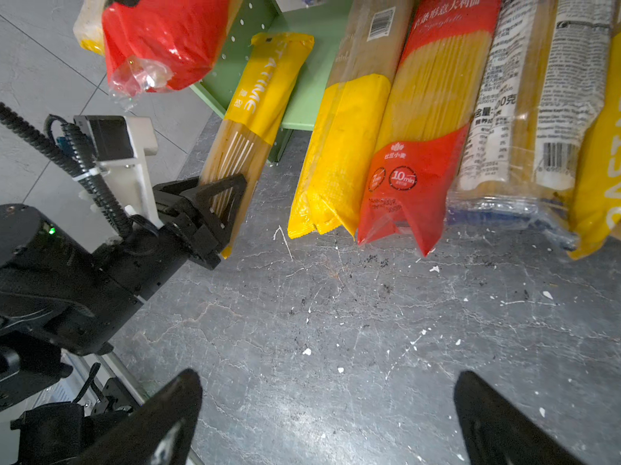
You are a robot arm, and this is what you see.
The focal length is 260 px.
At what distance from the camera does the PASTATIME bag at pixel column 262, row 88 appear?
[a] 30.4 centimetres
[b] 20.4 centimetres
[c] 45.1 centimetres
a
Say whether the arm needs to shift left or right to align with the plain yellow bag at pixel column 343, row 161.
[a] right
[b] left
a
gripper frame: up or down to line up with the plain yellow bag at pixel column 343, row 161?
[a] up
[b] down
a
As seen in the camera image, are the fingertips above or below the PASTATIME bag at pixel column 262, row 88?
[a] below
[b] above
a
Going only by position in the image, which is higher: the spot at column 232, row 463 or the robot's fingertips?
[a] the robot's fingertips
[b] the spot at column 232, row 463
a
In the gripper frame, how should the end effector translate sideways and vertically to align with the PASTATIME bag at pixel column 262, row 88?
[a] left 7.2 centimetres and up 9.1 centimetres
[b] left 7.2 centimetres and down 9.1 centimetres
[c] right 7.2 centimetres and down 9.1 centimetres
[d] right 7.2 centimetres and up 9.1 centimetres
a
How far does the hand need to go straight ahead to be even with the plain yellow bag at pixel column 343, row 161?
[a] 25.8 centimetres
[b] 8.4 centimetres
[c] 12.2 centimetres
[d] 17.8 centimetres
d
